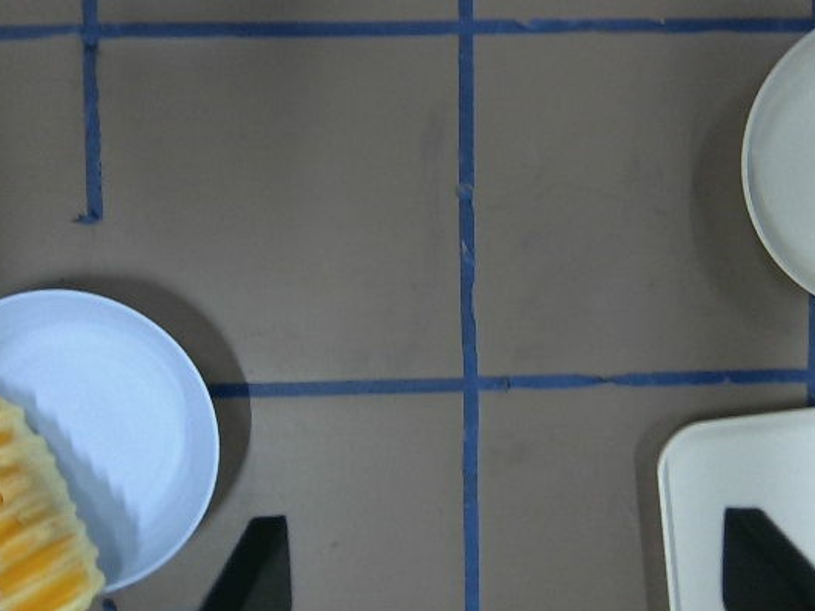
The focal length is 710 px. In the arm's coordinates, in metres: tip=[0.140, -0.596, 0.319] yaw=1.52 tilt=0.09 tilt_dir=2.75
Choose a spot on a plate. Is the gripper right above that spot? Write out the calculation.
Plate: pixel (115, 396)
Spot straight below the gripper: (454, 352)
Gap right in the picture ~ -0.226 m
Gap up in the picture ~ -0.024 m
Picture right, in the arm's axes = (cos(yaw), sin(yaw)) = (cos(1.52), sin(1.52)) = (0.051, 0.999)
Picture up, in the arm's axes = (-sin(yaw), cos(yaw)) = (-0.999, 0.051)
Move = gap right * picture right + gap up * picture up = -0.226 * (0.051, 0.999) + (-0.024) * (-0.999, 0.051) = (0.012, -0.227) m
Goal = tip + move = (0.140, -0.596) + (0.012, -0.227) = (0.152, -0.823) m
Distance to move = sqrt(0.012**2 + (-0.227)**2) = 0.227 m
Lined up (within 0.02 m)? 0.227 >= 0.02, so no
